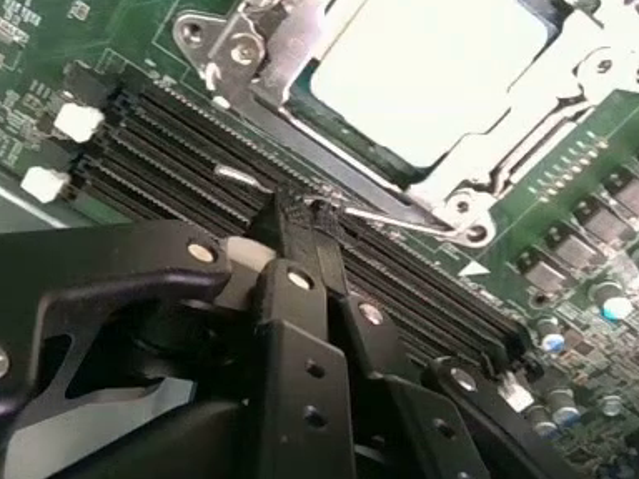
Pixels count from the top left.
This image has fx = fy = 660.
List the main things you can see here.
Black gripper, green circuit board, memory slots, processor socket, metal lever

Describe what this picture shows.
A black robotic gripper is reaching over a computer motherboard, with its tip at a thin metal lever near the processor socket.

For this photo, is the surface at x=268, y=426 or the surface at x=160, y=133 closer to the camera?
the surface at x=268, y=426

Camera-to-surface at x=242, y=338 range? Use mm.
112 millimeters

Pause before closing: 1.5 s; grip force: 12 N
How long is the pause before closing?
The pause before closing is 1.5 s.

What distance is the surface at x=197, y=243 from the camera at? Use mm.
112 millimeters

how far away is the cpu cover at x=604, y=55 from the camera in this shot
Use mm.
160 millimeters

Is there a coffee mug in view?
No, there isn't one.

